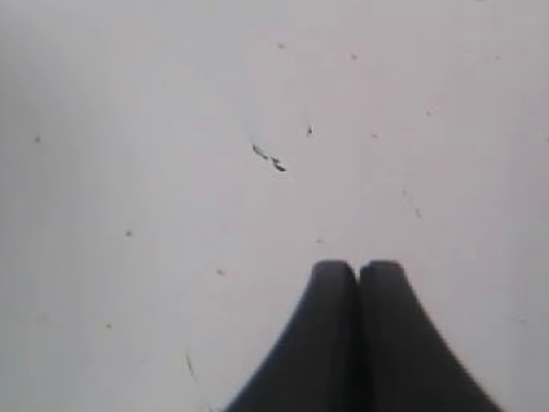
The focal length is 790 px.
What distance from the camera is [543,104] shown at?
10.24 inches

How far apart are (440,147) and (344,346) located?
0.179 meters

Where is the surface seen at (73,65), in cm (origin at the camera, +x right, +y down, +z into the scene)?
(-7.0, -4.9, 28.2)

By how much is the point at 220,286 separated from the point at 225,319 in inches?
0.40

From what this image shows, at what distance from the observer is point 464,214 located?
25.7 centimetres

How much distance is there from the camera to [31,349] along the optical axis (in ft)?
0.871

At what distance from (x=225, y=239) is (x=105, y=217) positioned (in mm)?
40

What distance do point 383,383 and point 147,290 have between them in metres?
0.187

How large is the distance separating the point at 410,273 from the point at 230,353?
0.202 feet

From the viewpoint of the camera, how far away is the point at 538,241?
0.253 meters

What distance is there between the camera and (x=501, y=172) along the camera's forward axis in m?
0.258

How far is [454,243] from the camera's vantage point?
0.256m

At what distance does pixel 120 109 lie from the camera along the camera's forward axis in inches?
10.89

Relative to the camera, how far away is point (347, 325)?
0.097 m

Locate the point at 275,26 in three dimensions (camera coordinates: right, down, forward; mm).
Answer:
(0, -63, 276)

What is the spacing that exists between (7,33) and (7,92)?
0.022 metres

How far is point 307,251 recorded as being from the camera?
0.855ft

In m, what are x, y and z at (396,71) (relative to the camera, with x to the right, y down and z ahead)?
(0.042, -0.046, 0.268)
